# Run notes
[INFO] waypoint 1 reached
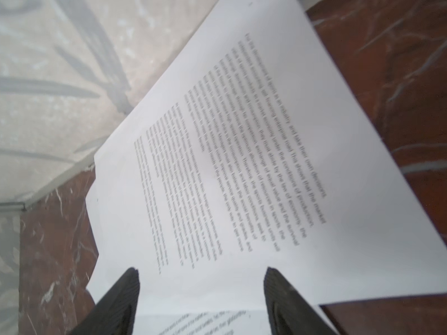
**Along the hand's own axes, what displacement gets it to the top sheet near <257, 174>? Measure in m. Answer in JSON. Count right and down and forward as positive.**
{"right_m": 0.045, "down_m": -0.020, "forward_m": 0.063}

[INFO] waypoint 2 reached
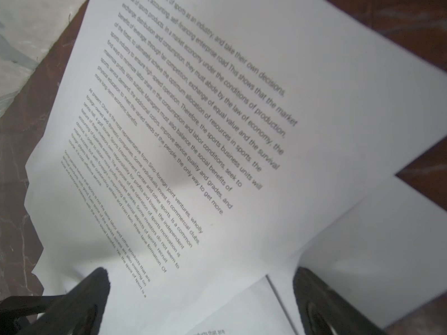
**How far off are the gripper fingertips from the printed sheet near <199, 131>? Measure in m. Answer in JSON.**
{"result_m": 0.075}

